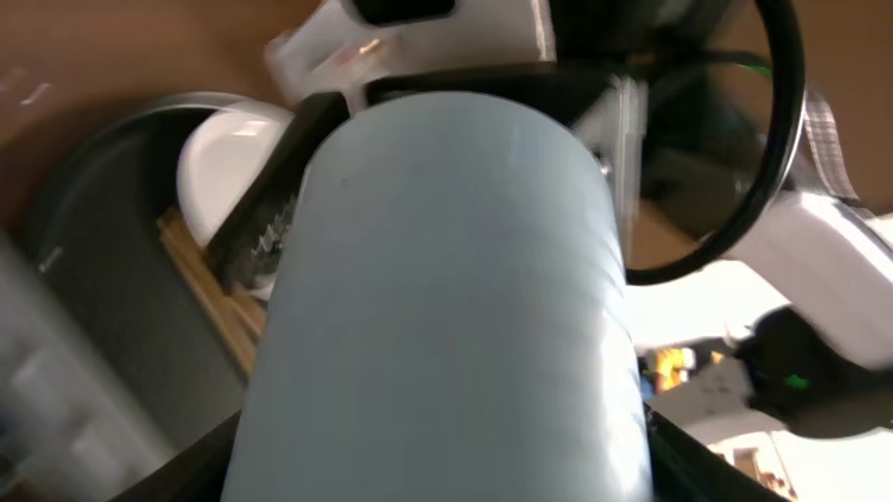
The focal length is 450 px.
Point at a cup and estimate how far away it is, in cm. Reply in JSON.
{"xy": [447, 307], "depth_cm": 6.4}
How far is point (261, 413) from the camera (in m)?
0.066
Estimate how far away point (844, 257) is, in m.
0.253
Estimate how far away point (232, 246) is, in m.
0.130
